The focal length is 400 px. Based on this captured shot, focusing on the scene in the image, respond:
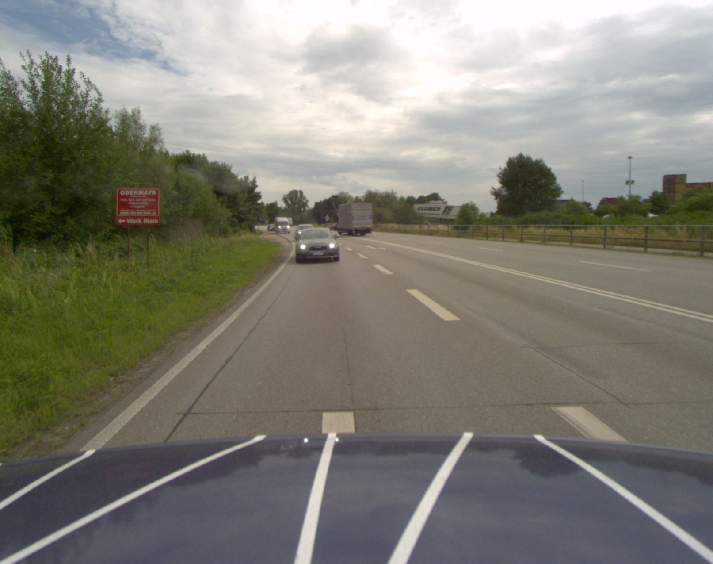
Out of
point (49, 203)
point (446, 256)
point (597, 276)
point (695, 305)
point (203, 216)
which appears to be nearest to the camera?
point (695, 305)

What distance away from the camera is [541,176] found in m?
64.5

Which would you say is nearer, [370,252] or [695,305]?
[695,305]

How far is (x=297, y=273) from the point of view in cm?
1425

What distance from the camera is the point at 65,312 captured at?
5960 millimetres

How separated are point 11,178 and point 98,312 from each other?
9.02m

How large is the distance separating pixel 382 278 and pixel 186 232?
58.9 feet

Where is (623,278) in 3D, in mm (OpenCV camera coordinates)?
(6903, -135, 11007)

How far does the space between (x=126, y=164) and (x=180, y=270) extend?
698cm

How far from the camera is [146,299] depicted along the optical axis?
8.26 meters

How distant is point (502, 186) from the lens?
69.6 metres

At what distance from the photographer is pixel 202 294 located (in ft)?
30.9

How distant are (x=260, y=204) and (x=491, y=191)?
131 feet

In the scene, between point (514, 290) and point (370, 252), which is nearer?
point (514, 290)

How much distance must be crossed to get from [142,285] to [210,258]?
605 cm

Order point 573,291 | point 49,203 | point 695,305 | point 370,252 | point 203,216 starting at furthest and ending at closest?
1. point 203,216
2. point 370,252
3. point 49,203
4. point 573,291
5. point 695,305

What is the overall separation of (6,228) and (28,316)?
9.82 metres

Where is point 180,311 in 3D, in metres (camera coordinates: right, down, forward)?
(-3.27, 0.52, 7.36)

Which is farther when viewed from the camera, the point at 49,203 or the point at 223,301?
the point at 49,203

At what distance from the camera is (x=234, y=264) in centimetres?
1508

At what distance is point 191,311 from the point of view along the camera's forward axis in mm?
7640

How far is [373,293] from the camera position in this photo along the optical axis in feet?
31.8

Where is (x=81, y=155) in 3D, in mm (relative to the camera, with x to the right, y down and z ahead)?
(-10311, -4700, 13973)
